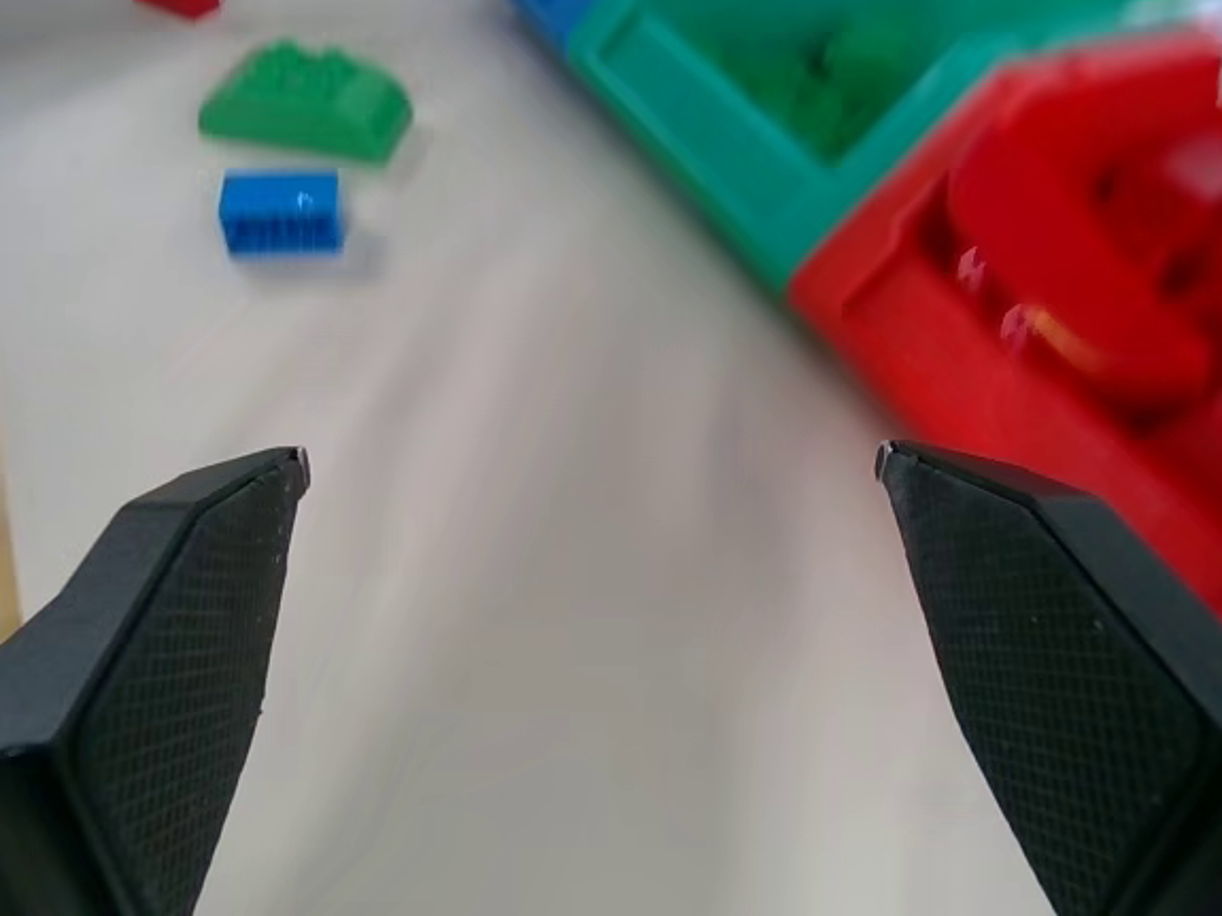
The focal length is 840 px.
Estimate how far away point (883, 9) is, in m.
0.30
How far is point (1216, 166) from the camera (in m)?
0.20
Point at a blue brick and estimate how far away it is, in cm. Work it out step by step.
Position in the image: (275, 213)
Edges: (219, 213), (343, 213)
Apparent span = 343 - 219 = 124 px
Physical span ~ 3.3 cm
Distance from the camera = focal length * physical span / apparent span = 840 * 3.3 / 124 = 22.4 cm
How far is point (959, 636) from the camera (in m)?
0.09
